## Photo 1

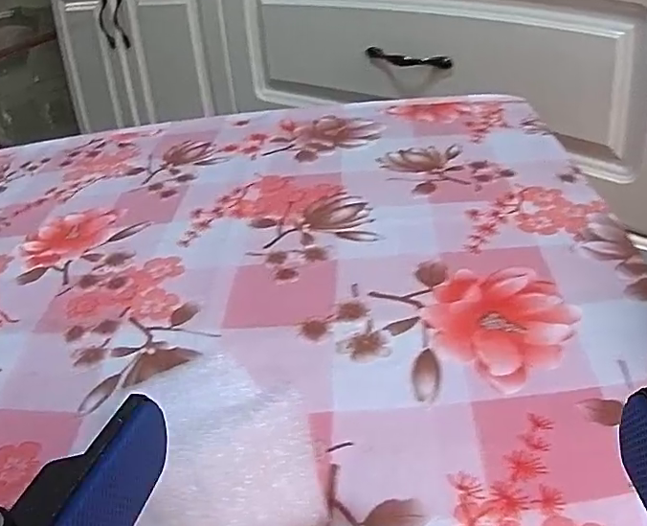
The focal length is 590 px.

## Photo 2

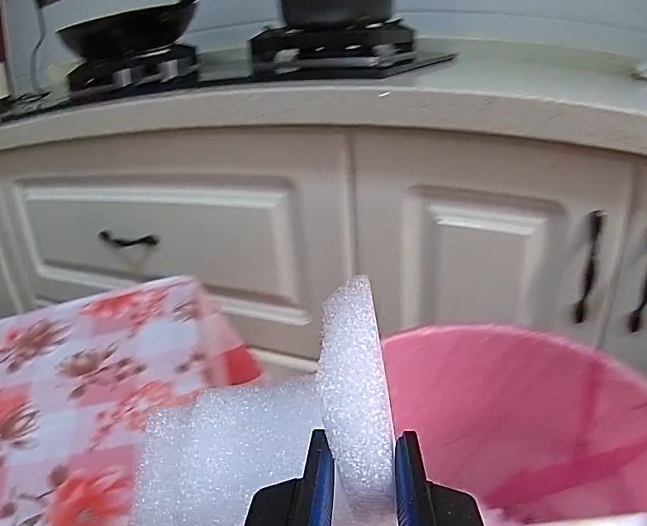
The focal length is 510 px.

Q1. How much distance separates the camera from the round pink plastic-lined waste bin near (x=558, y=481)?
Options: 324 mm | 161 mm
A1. 324 mm

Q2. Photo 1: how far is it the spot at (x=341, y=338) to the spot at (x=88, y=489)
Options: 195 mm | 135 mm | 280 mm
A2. 195 mm

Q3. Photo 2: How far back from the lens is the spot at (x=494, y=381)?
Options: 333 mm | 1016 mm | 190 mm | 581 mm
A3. 333 mm

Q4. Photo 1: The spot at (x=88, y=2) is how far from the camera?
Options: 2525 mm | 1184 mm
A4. 1184 mm

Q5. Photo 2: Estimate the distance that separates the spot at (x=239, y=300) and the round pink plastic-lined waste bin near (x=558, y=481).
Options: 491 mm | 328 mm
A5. 491 mm

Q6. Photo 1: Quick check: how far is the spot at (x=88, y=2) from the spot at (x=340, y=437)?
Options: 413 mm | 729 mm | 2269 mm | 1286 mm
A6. 1286 mm

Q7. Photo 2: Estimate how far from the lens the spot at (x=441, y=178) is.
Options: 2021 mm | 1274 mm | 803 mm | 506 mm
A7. 506 mm

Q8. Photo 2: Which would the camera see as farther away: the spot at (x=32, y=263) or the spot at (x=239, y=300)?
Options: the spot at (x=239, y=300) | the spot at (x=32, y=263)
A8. the spot at (x=32, y=263)

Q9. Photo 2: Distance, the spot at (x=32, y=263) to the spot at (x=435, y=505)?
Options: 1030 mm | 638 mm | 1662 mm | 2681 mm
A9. 1030 mm

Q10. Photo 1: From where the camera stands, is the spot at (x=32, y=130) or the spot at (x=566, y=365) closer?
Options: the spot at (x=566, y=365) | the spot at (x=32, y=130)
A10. the spot at (x=566, y=365)

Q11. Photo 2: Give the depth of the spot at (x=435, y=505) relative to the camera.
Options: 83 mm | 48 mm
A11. 83 mm

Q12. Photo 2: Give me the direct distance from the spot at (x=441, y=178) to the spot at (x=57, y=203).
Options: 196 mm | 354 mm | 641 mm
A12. 641 mm

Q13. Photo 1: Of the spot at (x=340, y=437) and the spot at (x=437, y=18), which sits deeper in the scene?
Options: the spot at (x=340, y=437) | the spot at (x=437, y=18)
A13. the spot at (x=437, y=18)

